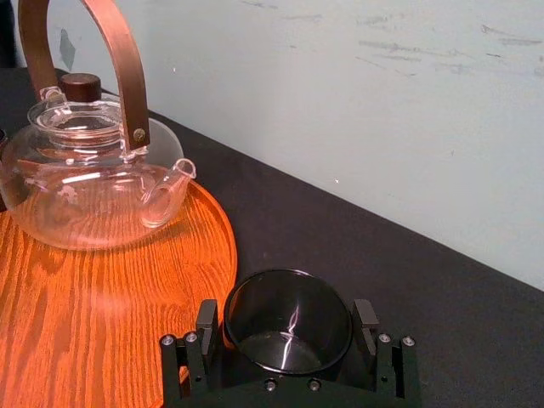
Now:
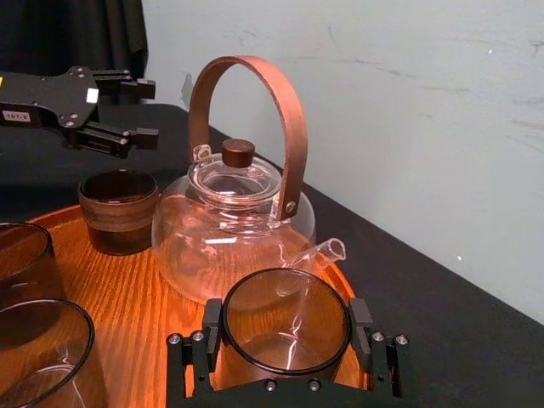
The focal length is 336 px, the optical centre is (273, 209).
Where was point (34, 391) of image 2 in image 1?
out of view
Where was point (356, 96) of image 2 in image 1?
[228, 34]
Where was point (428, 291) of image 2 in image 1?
[307, 213]
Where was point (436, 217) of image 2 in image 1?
[312, 145]
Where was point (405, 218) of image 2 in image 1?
[288, 152]
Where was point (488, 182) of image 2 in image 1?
[348, 104]
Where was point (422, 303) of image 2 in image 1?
[299, 222]
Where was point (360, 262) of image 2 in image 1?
[245, 195]
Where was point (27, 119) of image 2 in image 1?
out of view
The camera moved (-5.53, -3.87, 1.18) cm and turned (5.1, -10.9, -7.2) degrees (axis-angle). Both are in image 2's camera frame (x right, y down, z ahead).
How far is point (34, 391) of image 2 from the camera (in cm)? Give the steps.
Match in image 1: out of view, so can't triangulate
Estimated depth ≈ 20.5 cm
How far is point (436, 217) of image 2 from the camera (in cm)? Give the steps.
Match in image 1: (312, 145)
Lens distortion: small
With the camera's turn undone = (312, 145) rotated by (-5.1, 10.9, 7.2) degrees = (384, 183)
Disparity in x = 384 − 436 = -52 px
Pixels from centre = 384 − 273 = 111 px
Depth = (focal length × move right − pixels from centre × move ahead) / disparity = (336 × (-5.53) − 111 × 1.18) / (-52) = (-1858.08 − 130.98) / (-52) = -1989.06 / (-52) = 38.3 cm
